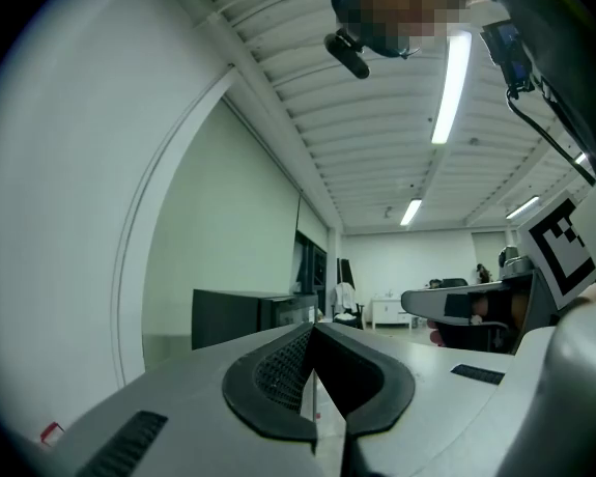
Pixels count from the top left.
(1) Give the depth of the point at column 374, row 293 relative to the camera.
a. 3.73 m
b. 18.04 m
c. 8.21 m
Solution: a. 3.73 m
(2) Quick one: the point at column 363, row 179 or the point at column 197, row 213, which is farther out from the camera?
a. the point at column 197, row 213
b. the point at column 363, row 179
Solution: b. the point at column 363, row 179
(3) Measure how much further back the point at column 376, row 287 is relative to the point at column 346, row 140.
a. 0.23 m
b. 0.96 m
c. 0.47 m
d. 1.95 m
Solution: d. 1.95 m
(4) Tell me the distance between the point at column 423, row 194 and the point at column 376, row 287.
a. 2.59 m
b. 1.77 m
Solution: a. 2.59 m
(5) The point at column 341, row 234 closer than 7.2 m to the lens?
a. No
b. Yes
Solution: b. Yes
